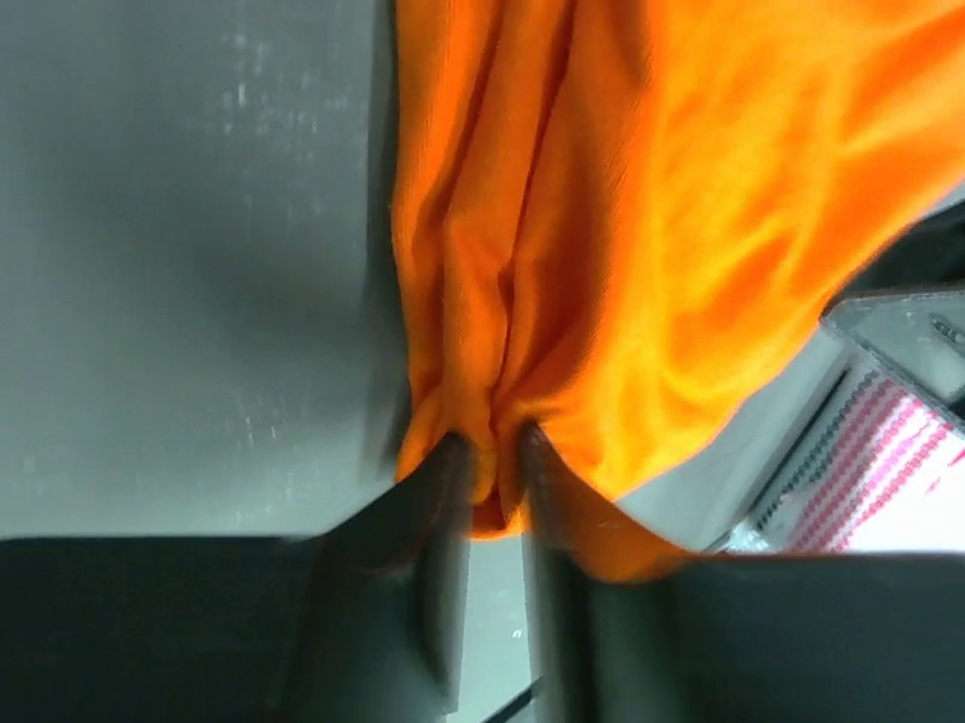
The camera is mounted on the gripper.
Does the orange cloth @ (x=641, y=187) appear on the right-hand side relative to the gripper? (Y/N) Y
how much further does the gripper need to advance to be level with the orange cloth @ (x=641, y=187)
Use a full sentence. The approach depth from the fingertips to the orange cloth @ (x=641, y=187) is about 2.1cm.
